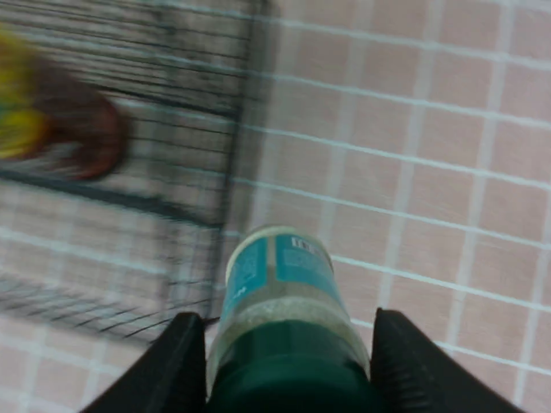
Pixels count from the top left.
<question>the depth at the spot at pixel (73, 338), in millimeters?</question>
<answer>approximately 393 mm</answer>
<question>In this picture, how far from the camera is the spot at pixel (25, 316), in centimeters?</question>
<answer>approximately 39.8 cm</answer>
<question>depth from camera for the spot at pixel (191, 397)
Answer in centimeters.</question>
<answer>approximately 9.9 cm</answer>
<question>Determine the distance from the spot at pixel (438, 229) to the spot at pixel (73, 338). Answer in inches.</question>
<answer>approximately 11.1 in</answer>
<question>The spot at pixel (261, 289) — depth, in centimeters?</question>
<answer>approximately 12.4 cm</answer>
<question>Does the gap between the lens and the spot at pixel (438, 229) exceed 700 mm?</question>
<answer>no</answer>
